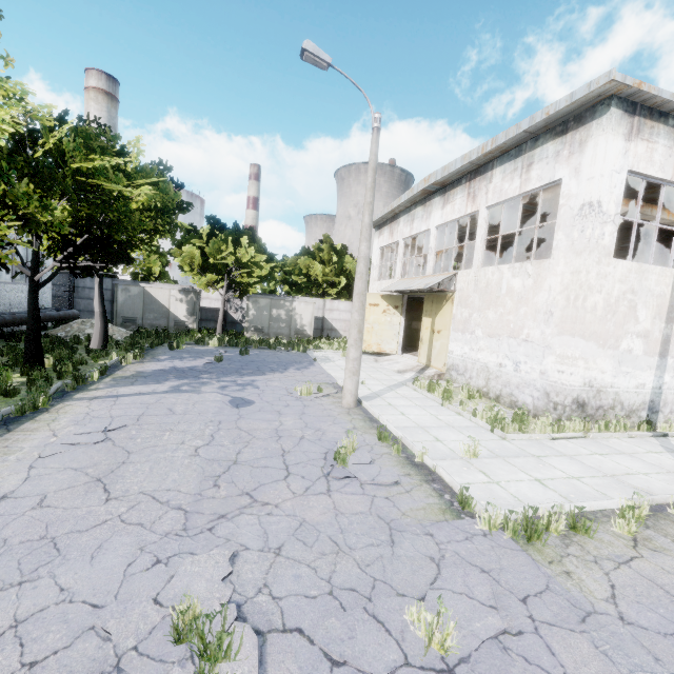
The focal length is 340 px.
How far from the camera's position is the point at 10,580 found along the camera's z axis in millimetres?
3514

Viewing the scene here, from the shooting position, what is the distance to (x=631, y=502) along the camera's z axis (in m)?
5.81

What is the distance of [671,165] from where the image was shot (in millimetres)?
10477

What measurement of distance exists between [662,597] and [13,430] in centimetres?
1111

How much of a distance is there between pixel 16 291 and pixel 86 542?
22.4 meters

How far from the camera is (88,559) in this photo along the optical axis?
12.7 feet

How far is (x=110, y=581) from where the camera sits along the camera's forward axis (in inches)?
142

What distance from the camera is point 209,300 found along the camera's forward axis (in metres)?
29.0

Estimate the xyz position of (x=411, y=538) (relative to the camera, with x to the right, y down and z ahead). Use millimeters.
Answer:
(1048, 2847, 4758)

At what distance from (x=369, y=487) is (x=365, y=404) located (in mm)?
4772

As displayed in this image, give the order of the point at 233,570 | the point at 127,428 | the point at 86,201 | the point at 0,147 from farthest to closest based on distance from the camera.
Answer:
the point at 86,201
the point at 0,147
the point at 127,428
the point at 233,570

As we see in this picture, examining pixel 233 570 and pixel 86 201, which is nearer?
pixel 233 570

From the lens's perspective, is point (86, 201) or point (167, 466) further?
point (86, 201)

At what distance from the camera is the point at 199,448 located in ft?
22.8

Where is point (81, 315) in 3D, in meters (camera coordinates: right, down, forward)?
(-20.24, -1.71, 26.70)

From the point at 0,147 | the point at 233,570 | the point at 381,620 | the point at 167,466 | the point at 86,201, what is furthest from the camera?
the point at 86,201

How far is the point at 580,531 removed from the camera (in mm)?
5051

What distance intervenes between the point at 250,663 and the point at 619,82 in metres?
14.3

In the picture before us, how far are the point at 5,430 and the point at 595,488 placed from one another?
476 inches

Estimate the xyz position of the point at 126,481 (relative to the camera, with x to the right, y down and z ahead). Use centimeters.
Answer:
(-343, 236, 550)

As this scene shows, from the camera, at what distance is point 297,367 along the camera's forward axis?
16719 mm

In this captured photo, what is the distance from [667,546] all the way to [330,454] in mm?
5592

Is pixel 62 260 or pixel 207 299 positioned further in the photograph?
pixel 207 299
